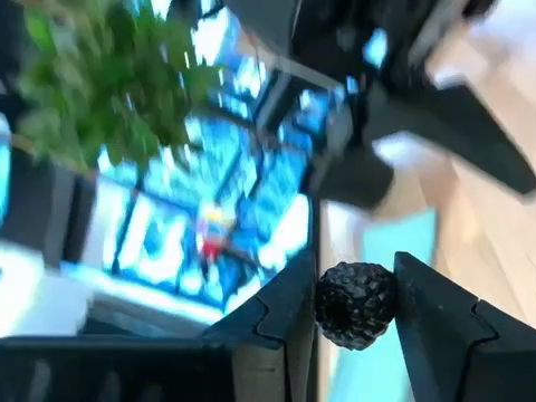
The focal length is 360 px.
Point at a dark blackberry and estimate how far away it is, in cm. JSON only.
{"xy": [356, 288], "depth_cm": 9.4}
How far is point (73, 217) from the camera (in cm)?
368.8
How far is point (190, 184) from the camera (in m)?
3.556
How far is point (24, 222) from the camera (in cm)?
346.1
